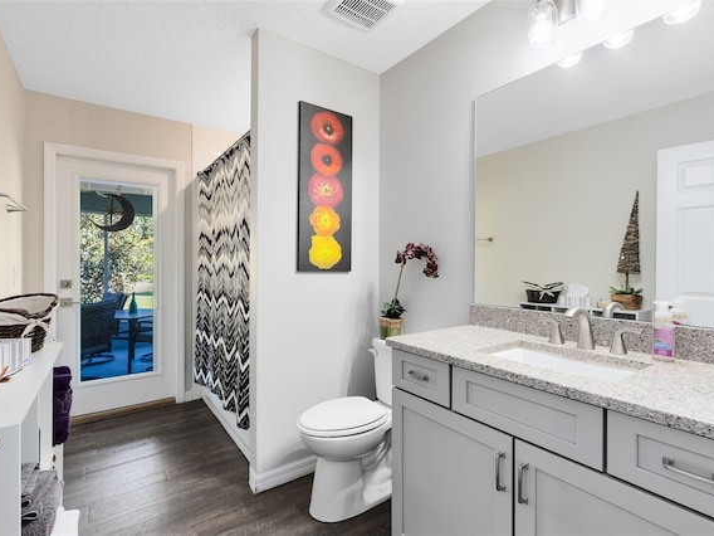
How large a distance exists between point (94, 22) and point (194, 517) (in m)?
2.53

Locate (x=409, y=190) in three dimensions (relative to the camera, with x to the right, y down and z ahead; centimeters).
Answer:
(32, -47, 226)

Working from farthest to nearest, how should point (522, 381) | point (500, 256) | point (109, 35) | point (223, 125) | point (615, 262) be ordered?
point (223, 125), point (109, 35), point (500, 256), point (615, 262), point (522, 381)

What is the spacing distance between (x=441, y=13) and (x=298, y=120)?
36.1 inches

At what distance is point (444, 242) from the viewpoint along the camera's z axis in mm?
2046

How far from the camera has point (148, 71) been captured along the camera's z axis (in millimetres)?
2452

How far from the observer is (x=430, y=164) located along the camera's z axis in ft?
6.94

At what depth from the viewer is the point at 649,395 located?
0.88m

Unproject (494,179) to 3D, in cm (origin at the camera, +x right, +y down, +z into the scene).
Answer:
(66, -43, 178)

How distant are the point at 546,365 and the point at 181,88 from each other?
2.85 m

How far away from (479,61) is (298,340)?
1749mm

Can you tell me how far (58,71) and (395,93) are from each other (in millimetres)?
2176

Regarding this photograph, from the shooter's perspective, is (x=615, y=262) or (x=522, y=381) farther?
(x=615, y=262)

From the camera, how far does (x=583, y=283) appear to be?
1.49m

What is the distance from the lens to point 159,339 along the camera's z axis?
130 inches

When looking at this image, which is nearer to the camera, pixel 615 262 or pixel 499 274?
pixel 615 262

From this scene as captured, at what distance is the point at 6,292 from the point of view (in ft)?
7.23

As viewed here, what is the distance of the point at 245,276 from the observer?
2.31 m

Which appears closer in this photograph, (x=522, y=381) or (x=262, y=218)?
(x=522, y=381)

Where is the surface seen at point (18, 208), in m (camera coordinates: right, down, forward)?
(-1.95, -0.35, 2.23)

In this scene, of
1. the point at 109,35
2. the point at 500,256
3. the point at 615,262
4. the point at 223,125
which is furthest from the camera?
the point at 223,125

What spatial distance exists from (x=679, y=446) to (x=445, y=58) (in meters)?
1.97

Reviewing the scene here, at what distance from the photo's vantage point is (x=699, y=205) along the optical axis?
3.88 feet
